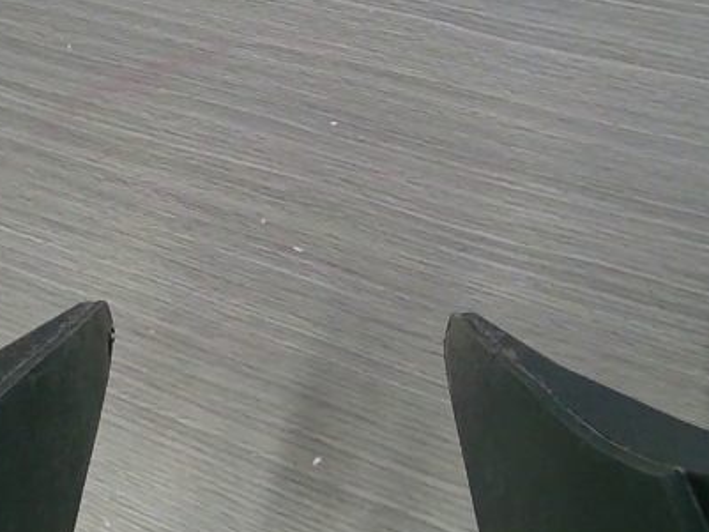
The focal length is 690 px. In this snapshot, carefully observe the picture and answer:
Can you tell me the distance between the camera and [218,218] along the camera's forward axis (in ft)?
1.04

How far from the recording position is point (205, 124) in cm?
33.2

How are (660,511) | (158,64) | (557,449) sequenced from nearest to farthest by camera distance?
1. (660,511)
2. (557,449)
3. (158,64)

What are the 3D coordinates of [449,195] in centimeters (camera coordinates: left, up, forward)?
(-4.1, 3.1, 30.9)

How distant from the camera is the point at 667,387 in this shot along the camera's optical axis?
10.92 inches

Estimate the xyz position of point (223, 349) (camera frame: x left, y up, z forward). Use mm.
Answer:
(57, -36, 298)

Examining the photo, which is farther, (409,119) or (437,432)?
(409,119)

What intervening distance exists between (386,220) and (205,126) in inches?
3.98

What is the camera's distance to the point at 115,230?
0.32m

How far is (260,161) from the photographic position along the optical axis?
1.058 ft

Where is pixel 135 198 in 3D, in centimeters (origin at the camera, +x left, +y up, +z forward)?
(10.5, 3.2, 32.3)

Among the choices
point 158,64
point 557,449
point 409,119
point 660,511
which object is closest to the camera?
point 660,511

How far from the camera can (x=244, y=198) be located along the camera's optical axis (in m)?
0.32

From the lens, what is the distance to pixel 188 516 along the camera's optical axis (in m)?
0.28

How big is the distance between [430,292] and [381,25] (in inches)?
5.39

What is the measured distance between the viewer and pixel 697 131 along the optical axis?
307 mm

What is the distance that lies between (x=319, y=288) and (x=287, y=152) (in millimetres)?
68

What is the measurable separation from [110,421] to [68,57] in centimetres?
19.4

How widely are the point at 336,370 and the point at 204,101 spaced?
5.85 inches

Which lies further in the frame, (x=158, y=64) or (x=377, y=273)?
(x=158, y=64)

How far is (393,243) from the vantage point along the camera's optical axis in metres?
0.30

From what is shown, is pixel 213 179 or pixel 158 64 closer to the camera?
pixel 213 179

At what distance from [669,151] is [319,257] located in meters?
0.16
